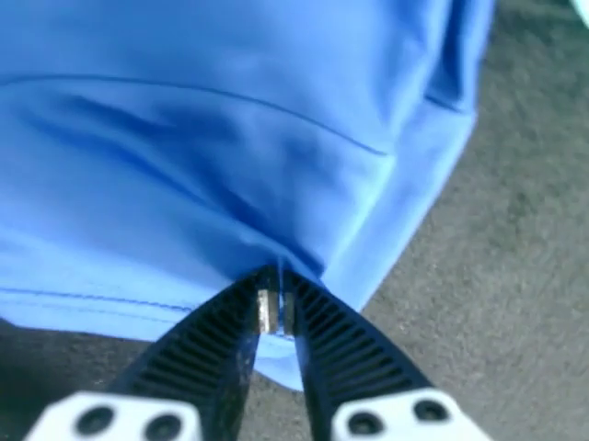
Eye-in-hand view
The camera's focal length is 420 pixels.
| the spot at pixel (x=219, y=249) vs the spot at pixel (x=124, y=390) closest | the spot at pixel (x=124, y=390) |
| the spot at pixel (x=154, y=239) depth value | 12.5 cm |
| the spot at pixel (x=436, y=180) depth from viewpoint | 12.0 cm |
